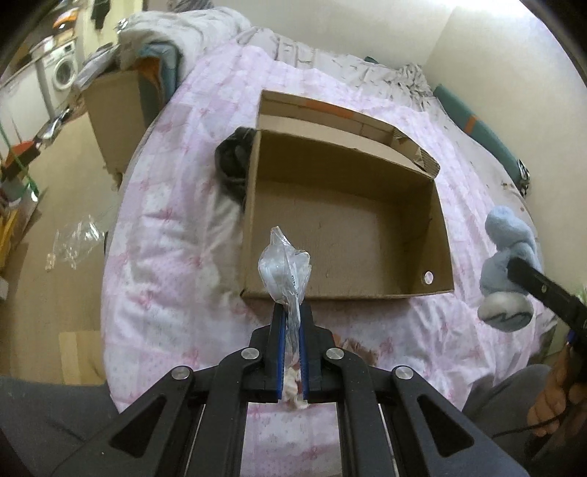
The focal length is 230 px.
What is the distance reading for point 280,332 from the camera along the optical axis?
0.095m

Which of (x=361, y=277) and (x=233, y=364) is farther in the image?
(x=361, y=277)

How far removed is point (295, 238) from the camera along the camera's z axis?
321mm

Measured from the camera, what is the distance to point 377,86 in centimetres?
92.5

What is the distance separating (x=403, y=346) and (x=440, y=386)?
0.115 metres

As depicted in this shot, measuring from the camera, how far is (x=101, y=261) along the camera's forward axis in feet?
2.210

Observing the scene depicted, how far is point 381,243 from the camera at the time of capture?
1.182 feet

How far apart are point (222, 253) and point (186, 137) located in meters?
0.233

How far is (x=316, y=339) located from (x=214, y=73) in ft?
2.077

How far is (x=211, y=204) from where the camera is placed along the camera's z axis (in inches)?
12.83

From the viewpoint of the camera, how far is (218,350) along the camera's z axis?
22.9 cm

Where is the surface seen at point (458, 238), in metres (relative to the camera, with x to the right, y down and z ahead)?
(0.385, -0.025, 0.418)

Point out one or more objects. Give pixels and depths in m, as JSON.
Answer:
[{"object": "plastic packet", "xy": [284, 271], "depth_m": 0.116}, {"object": "bedspread", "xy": [175, 206], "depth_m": 0.296}, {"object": "cardboard box", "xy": [344, 227], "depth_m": 0.349}]

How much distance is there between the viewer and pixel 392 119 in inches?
26.83

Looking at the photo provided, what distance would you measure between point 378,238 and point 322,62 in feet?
3.058

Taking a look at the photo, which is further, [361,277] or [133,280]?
[361,277]

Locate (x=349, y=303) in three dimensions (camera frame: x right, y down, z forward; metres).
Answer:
(0.079, 0.073, 0.296)

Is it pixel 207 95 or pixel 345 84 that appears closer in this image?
pixel 207 95
